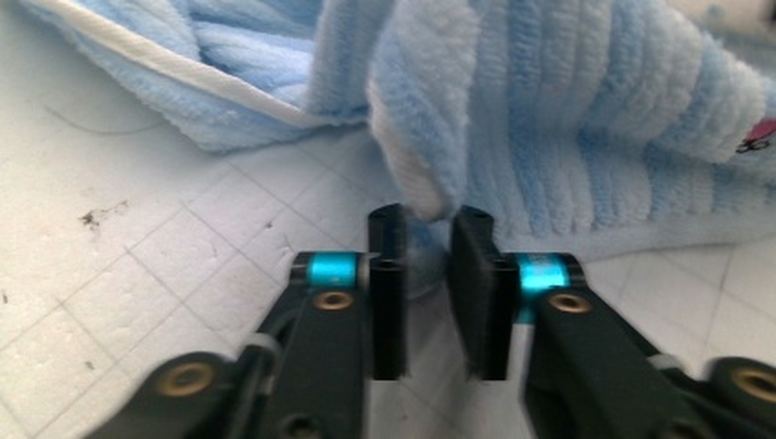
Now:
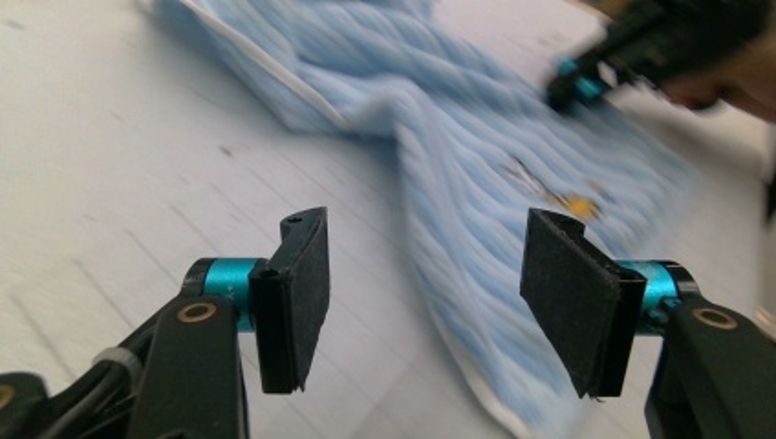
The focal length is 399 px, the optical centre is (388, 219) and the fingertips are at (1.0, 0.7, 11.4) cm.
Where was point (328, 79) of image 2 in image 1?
[262, 46]
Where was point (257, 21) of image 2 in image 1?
out of view
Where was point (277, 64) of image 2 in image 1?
[148, 44]
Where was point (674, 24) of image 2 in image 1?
out of view
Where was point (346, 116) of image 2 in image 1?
[296, 100]
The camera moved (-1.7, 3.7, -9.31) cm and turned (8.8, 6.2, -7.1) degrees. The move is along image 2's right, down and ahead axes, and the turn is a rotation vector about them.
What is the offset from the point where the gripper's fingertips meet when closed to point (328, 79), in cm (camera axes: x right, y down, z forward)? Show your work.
In image 1: (262, 46)
Lens distortion: small
With the camera's turn undone = (262, 46) rotated by (-8.8, -6.2, 7.1) degrees = (240, 93)
Shift in x = 240 - 328 = -88 px
Pixels from centre = 240 - 388 = -148 px
Depth = (focal length × move right - pixels from centre × move ahead) / shift = (399 × (-1.7) - (-148) × (-9.31)) / (-88) = (-678.3 - 1377.88) / (-88) = -2056.18 / (-88) = 23.4 cm
Right of the camera = (x - centre x) × depth / focal length = (328 - 388) × 23.4 / 399 = -3.5 cm
Down from the camera = (y - centre y) × depth / focal length = (79 - 219) × 23.4 / 399 = -8.2 cm
From the fingertips = (right, down, depth) - fingertips = (-3.5, -8.2, 23.4) - (1.0, 0.7, 11.4) = (-4.5, -8.9, 12.0) cm
Between the fingers? no
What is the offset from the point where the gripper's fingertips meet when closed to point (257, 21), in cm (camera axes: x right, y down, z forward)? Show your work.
In image 1: out of view, so can't triangulate
Estimated depth ≈ 22.5 cm
Right of the camera ≈ -7.5 cm
Down from the camera ≈ -11.3 cm
From the fingertips = (right, down, depth) - fingertips = (-7.5, -11.3, 22.5) - (1.0, 0.7, 11.4) = (-8.5, -12.0, 11.1) cm
Between the fingers? no
